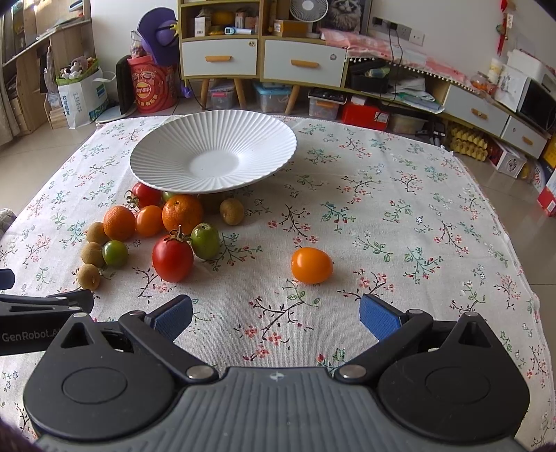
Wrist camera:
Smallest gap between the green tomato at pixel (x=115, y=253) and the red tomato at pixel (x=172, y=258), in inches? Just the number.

1.7

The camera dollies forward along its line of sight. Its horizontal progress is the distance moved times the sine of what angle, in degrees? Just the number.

42

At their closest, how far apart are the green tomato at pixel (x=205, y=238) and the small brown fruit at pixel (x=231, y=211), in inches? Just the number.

1.1

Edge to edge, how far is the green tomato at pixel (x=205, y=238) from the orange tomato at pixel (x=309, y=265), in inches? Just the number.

2.6

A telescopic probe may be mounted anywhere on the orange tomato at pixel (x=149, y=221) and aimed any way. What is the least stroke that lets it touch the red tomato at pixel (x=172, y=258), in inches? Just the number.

1.7

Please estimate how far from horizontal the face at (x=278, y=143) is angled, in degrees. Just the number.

30

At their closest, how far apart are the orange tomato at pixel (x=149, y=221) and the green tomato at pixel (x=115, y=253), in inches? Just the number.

0.8

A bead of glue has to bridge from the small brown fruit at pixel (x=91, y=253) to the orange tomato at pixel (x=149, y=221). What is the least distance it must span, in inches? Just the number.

1.6

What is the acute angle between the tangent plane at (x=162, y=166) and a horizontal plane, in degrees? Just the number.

26

